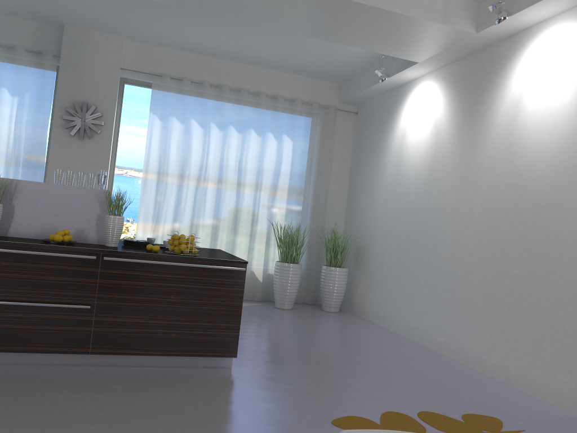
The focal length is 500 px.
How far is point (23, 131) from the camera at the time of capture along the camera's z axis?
6.55 meters

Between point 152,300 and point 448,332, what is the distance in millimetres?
3105

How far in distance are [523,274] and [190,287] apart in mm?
2823

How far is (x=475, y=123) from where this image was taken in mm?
5151

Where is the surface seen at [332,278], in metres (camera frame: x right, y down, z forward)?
(0.63, 0.88, 7.14)

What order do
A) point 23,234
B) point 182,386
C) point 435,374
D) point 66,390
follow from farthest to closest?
point 435,374
point 23,234
point 182,386
point 66,390

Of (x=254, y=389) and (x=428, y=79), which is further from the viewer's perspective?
(x=428, y=79)

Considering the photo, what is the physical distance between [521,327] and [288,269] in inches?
132

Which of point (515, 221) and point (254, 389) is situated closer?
point (254, 389)

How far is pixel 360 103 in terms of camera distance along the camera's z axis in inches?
308

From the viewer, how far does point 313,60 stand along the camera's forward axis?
6.97 m

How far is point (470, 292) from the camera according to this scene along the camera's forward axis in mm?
4933

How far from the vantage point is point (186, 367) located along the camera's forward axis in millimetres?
3838

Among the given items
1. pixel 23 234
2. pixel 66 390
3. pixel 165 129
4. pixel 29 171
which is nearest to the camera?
pixel 66 390

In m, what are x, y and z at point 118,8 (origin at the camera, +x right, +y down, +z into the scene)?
(-2.00, -2.45, 5.87)

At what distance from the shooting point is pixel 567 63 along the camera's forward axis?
4.11 metres

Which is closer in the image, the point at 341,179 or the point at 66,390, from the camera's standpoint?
the point at 66,390

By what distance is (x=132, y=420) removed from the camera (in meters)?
2.77

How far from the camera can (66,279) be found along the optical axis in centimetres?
355

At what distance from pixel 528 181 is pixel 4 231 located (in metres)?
4.34

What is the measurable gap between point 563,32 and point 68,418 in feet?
15.2

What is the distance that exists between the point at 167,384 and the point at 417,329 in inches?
129

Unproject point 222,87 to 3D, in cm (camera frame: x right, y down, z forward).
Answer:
(-96, -188, 728)
